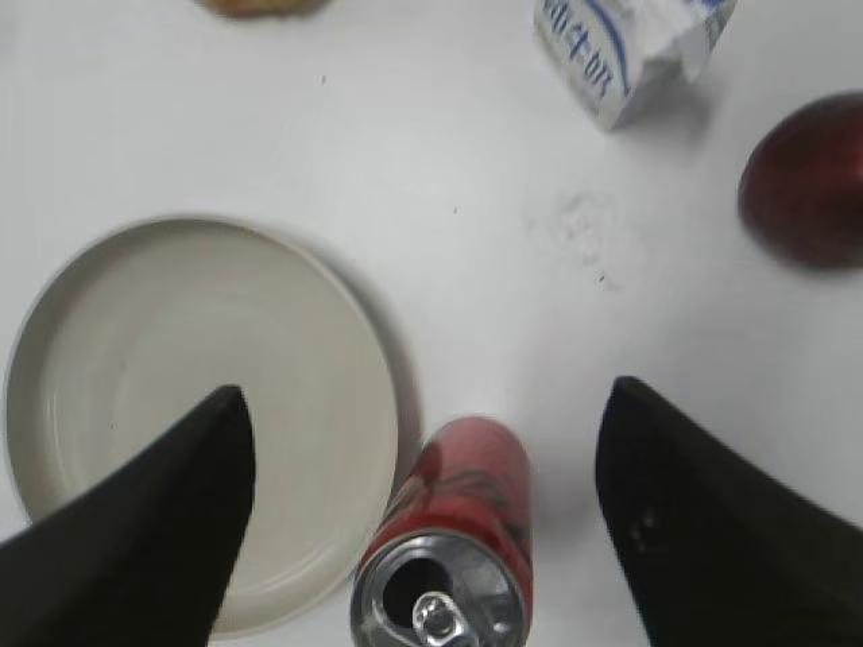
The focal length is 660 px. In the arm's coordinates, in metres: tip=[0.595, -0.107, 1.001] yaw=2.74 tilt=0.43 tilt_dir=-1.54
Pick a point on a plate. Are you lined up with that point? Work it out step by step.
Plate: pixel (81, 351)
Going straight down, the gripper lands at: (499, 332)
Error right in the picture ≈ -0.220 m
Error up in the picture ≈ -0.010 m
Picture right, in the arm's axes = (cos(yaw), sin(yaw)) = (cos(2.74), sin(2.74)) = (-0.920, 0.391)
Picture up, in the arm's axes = (-sin(yaw), cos(yaw)) = (-0.391, -0.920)
Move = error right * picture right + error up * picture up = -0.220 * (-0.920, 0.391) + (-0.010) * (-0.391, -0.920) = (0.206, -0.077) m
New position = tip + move = (0.595, -0.107) + (0.206, -0.077) = (0.801, -0.184) m
Distance to move = sqrt(0.206^2 + (-0.077)^2) = 0.220 m
Lined up (within 0.02 m)? 0.220 >= 0.02, so no
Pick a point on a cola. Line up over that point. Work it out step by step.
Cola: pixel (455, 533)
Going straight down, the gripper lands at: (499, 332)
Error right in the picture ≈ -0.004 m
Error up in the picture ≈ -0.044 m
Picture right, in the arm's axes = (cos(yaw), sin(yaw)) = (cos(2.74), sin(2.74)) = (-0.920, 0.391)
Picture up, in the arm's axes = (-sin(yaw), cos(yaw)) = (-0.391, -0.920)
Move = error right * picture right + error up * picture up = -0.004 * (-0.920, 0.391) + (-0.044) * (-0.391, -0.920) = (0.021, 0.039) m
New position = tip + move = (0.595, -0.107) + (0.021, 0.039) = (0.616, -0.068) m
Distance to move = sqrt(0.021^2 + 0.039^2) = 0.044 m
Lined up before moving (within 0.02 m)? 0.044 >= 0.02, so no
